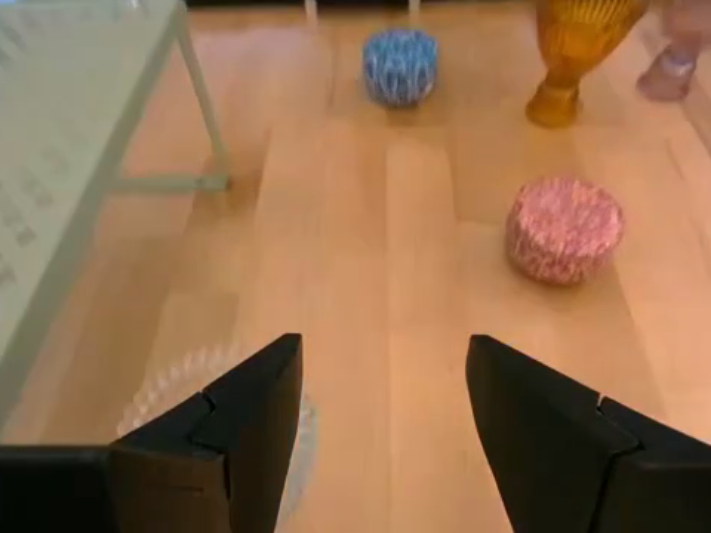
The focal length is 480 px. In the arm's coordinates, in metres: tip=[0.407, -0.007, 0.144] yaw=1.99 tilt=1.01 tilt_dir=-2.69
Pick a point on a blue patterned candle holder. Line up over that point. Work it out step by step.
Blue patterned candle holder: at (399, 49)
Where the gripper would land: (376, 506)
Gap right in the image ≈ 0.033 m
Gap up in the image ≈ 0.328 m
Image right, in the arm's axes = (cos(yaw), sin(yaw)) = (cos(1.99), sin(1.99)) = (-0.407, 0.913)
Image up, in the arm's axes = (-sin(yaw), cos(yaw)) = (-0.913, -0.407)
Move = gap right * image right + gap up * image up = 0.033 * (-0.407, 0.913) + 0.328 * (-0.913, -0.407) = (-0.313, -0.103) m
New position = tip + move = (0.407, -0.007) + (-0.313, -0.103) = (0.094, -0.110) m
Distance to move = sqrt((-0.313)^2 + (-0.103)^2) = 0.330 m
Lined up already (within 0.02 m)? 0.330 >= 0.02, so no
